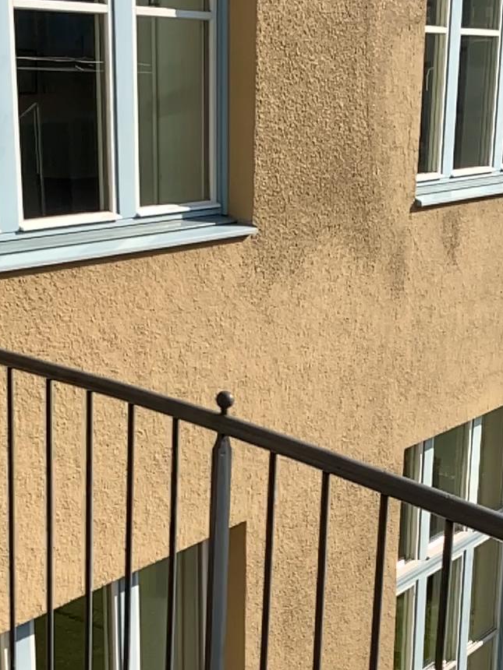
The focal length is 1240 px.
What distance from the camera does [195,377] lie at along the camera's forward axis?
4836 mm

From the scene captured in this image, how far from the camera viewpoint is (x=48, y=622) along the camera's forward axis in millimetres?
2343

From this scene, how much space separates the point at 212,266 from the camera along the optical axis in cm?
489

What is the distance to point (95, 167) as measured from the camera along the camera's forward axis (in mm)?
4613

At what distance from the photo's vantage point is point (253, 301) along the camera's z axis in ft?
16.2

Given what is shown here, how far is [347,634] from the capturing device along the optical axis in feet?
6.03
